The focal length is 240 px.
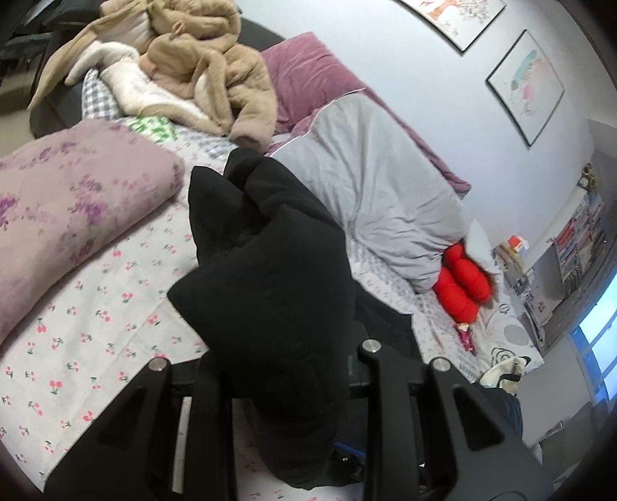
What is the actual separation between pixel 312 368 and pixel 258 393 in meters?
0.021

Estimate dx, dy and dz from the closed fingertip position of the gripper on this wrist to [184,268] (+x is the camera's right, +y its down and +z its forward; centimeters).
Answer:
(-16.4, 0.4, 18.0)

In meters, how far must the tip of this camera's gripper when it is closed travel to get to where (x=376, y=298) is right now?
0.401

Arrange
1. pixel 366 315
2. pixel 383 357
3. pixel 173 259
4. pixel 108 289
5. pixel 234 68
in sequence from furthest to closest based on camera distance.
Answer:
pixel 234 68, pixel 366 315, pixel 173 259, pixel 108 289, pixel 383 357

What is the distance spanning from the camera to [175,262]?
0.305 meters

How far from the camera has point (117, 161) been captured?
0.844 ft

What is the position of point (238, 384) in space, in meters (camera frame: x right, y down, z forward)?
(-0.020, 0.048, 0.068)

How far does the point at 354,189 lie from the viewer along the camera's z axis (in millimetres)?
687

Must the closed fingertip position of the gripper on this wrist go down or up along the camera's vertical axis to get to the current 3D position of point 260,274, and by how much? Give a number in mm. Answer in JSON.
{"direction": "up", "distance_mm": 25}

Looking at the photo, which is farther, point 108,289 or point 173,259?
point 173,259

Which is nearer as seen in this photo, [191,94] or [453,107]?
[191,94]

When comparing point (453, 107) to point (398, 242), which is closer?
point (398, 242)

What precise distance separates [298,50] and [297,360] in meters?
1.041

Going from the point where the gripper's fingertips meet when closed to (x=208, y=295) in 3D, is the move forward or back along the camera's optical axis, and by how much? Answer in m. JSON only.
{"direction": "back", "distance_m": 0.064}

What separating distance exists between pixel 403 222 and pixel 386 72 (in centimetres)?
70.5

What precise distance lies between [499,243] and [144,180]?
68.40 inches

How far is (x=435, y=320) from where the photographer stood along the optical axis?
0.718 m

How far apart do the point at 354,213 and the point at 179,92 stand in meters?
0.692

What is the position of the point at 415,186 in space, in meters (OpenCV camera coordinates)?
(0.436, -0.205, 0.791)

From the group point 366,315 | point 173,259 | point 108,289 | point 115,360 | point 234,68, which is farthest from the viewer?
point 234,68

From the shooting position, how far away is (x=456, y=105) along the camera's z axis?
2.715ft

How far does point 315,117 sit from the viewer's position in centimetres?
74.6

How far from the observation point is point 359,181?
699 mm

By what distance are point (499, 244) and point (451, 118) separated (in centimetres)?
86.8

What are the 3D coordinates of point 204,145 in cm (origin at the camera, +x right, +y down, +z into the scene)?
(-22.1, -22.8, 49.5)

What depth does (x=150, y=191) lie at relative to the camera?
0.936ft

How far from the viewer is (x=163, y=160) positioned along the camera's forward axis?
0.323 metres
